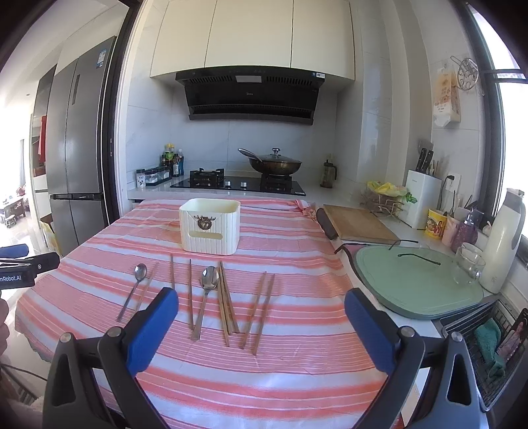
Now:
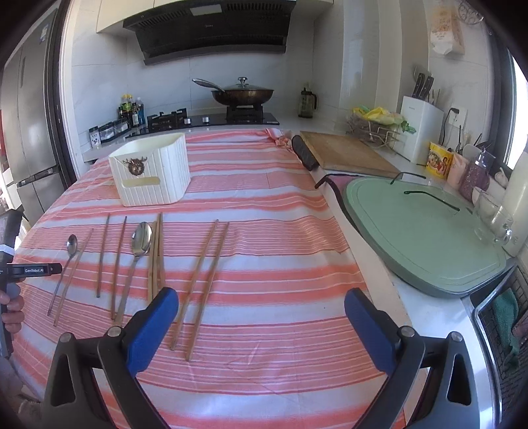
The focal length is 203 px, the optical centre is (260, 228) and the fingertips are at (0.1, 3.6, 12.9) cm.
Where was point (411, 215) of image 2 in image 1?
[400, 271]
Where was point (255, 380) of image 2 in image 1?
[298, 365]
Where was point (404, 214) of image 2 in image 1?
[396, 270]
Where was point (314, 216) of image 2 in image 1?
[333, 273]
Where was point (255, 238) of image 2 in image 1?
[293, 285]
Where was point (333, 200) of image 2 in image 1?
[347, 262]
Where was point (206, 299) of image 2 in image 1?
[264, 320]
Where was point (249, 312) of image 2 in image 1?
[292, 328]
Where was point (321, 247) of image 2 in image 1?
[337, 293]
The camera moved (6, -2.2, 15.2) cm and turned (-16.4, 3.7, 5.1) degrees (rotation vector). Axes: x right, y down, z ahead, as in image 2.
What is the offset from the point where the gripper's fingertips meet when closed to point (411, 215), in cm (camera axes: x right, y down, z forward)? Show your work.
Match in image 1: (400, 271)
Lens distortion: too large to triangulate
Depth by eye ≈ 25.2 cm
Right of the camera ≈ 23.4 cm
Down from the camera ≈ -1.9 cm
Offset = (right, down, depth) - fingertips = (23.4, -1.9, 25.2) - (0.1, 3.6, 12.9) = (23.3, -5.5, 12.3) cm
Is that point where the fingertips would close? no
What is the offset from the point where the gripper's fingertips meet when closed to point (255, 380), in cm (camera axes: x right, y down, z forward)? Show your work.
Match in image 1: (298, 365)
Lens distortion: large, but it mostly cancels out here
With the camera's turn undone = (298, 365) rotated by (16.4, -3.7, -5.1) degrees = (289, 289)
Disparity in y = 289 - 380 = -91 px
Pixels from centre = 289 - 228 = 61 px
Depth = (focal length * move down - pixels from centre * move ahead) / disparity = (203 * (-2.2) - 61 * 15.2) / (-91) = (-446.6 - 927.2) / (-91) = -1373.8 / (-91) = 15.1 cm
Right of the camera ≈ -0.5 cm
Down from the camera ≈ 14.3 cm
Offset = (right, down, depth) - fingertips = (-0.5, 14.3, 15.1) - (0.1, 3.6, 12.9) = (-0.6, 10.7, 2.2) cm
Is that point where the fingertips would close? no
